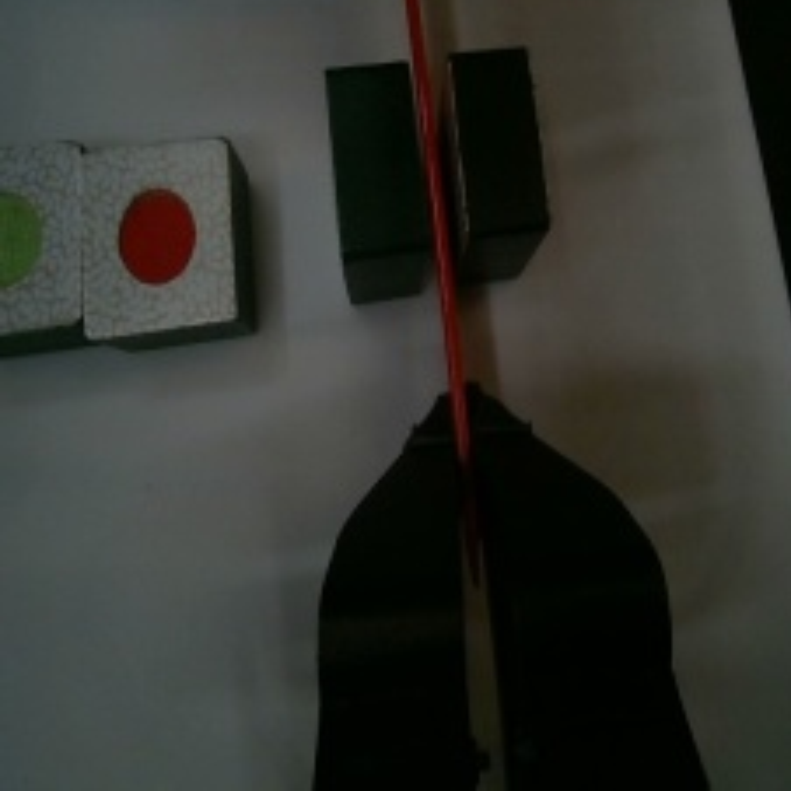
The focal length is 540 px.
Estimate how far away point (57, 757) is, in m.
0.133
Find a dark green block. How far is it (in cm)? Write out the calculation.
Location: (379, 190)
Endpoints: (338, 186), (422, 179)
Apparent span = sqrt((422 - 338)^2 + (186 - 179)^2) = 84 px
True span ≈ 1.8 cm
Depth = focal length * true span / apparent span = 540 * 1.8 / 84 = 11.6 cm
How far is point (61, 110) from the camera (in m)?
0.144
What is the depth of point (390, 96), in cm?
11.7
